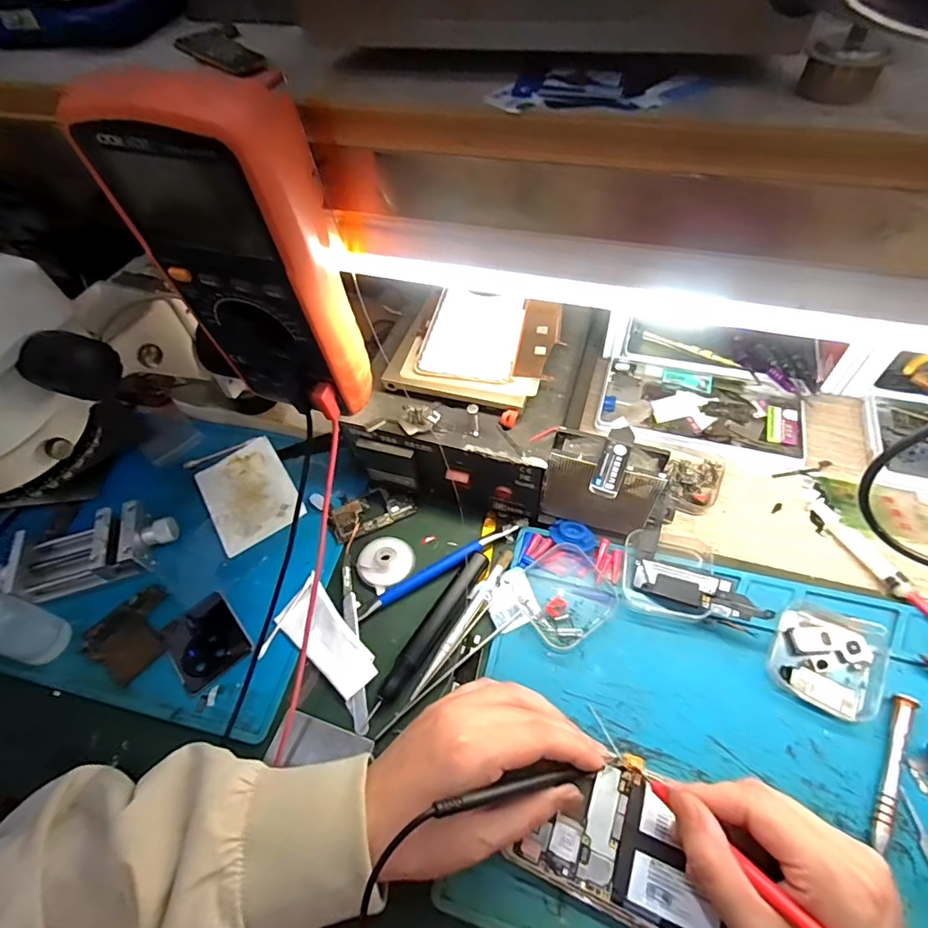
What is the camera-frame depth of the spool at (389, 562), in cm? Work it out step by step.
Edge pixels: (359, 578), (410, 546)
Real size across the line of sight: about 4.9 cm
Size in the image = sqrt((410 - 359)^2 + (578 - 546)^2) = 60 px
Focal length: about 500 px
Distance = focal length * real size / size in the image = 500 * 4.9 / 60 = 40.8 cm
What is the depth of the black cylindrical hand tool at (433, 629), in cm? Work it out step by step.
Edge pixels: (484, 554), (381, 703)
Real size across the line of sight: about 13.3 cm
Size in the image = sqrt((484 - 381)^2 + (703 - 554)^2) = 181 px
Distance = focal length * real size / size in the image = 500 * 13.3 / 181 = 36.7 cm
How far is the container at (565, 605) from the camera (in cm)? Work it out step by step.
Edge pixels: (534, 561), (593, 633)
Real size across the line of sight: about 6.9 cm
Size in the image = sqrt((593 - 534)^2 + (633 - 561)^2) = 93 px
Distance = focal length * real size / size in the image = 500 * 6.9 / 93 = 37.1 cm
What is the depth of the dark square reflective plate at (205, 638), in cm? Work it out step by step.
Edge pixels: (174, 665), (238, 621)
Real size across the line of sight: about 5.9 cm
Size in the image = sqrt((238 - 174)^2 + (665 - 621)^2) = 78 px
Distance = focal length * real size / size in the image = 500 * 5.9 / 78 = 37.8 cm
